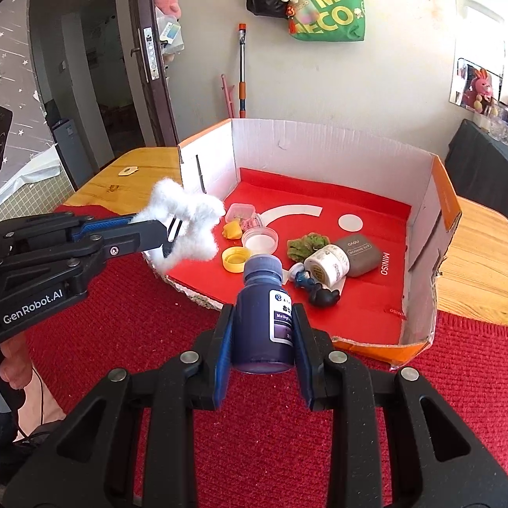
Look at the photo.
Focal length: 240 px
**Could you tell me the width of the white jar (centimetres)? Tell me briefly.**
Looks like 3.8 cm.

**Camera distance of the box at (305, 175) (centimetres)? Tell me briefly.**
Somewhere near 32.3 cm.

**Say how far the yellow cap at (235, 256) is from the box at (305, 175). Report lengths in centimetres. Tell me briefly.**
Estimated: 15.6 cm.

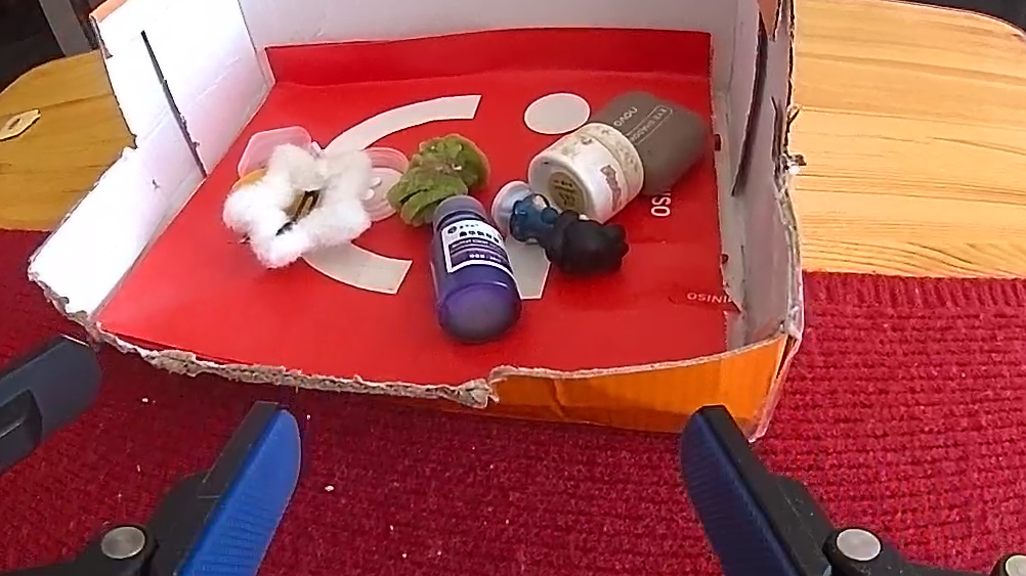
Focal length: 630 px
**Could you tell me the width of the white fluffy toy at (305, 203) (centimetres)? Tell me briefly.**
Looks like 6.5 cm.

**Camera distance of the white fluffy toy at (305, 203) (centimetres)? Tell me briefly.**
Somewhere near 26.4 cm.

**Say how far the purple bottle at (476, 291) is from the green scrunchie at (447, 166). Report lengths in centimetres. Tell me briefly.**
Estimated: 7.1 cm.

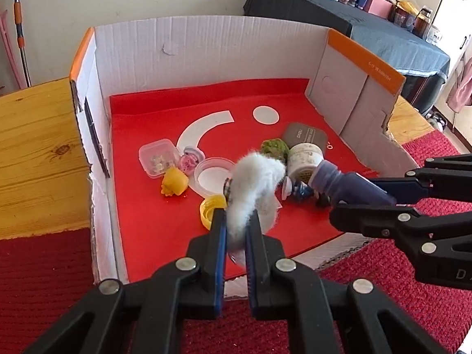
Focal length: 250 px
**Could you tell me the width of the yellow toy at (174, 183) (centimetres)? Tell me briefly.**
Looks like 2.1 cm.

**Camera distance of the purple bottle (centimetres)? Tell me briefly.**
Somewhere near 14.2 cm.

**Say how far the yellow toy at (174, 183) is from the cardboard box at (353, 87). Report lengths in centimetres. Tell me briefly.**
Estimated: 22.7 cm.

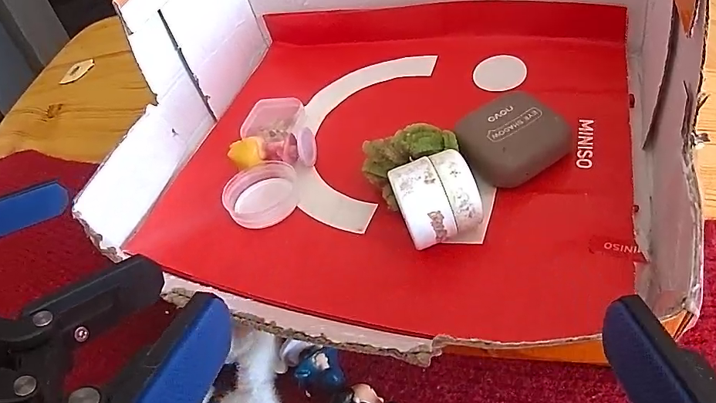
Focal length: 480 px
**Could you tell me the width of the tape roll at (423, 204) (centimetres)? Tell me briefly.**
Looks like 1.9 cm.

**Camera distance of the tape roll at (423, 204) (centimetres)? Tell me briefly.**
Somewhere near 18.4 cm.

